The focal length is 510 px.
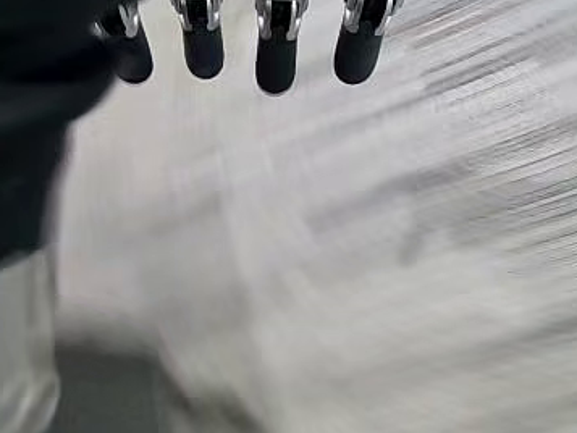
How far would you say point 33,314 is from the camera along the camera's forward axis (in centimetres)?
12.7

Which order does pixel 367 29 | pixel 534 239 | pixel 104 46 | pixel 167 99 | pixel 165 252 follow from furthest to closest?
pixel 167 99, pixel 165 252, pixel 534 239, pixel 367 29, pixel 104 46

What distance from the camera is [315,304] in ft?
2.156

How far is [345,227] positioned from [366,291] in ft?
0.290

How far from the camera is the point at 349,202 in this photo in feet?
2.252

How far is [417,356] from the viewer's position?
1.976 feet

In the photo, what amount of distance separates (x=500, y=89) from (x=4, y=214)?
2.289 ft

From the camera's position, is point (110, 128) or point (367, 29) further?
point (110, 128)

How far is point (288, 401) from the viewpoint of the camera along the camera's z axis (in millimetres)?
631

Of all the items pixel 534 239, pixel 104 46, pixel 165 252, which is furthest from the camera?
pixel 165 252

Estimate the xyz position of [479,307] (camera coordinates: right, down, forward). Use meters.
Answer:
(0.209, 0.100, 0.600)

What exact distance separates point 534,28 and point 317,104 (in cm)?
29.3

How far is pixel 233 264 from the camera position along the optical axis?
2.344ft

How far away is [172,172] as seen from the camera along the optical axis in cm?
80.4

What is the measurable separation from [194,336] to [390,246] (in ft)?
0.948

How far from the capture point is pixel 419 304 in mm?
619

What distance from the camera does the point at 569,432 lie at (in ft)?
1.767

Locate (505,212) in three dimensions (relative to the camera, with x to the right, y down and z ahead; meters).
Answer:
(0.249, -0.006, 0.625)

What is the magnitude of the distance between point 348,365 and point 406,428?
3.43 inches

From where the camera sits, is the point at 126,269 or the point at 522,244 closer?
the point at 522,244

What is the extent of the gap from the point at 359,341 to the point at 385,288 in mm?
71

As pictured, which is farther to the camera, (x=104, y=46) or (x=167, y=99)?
(x=167, y=99)

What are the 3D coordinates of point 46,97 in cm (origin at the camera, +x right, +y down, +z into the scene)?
(-3.0, -1.5, 5.9)
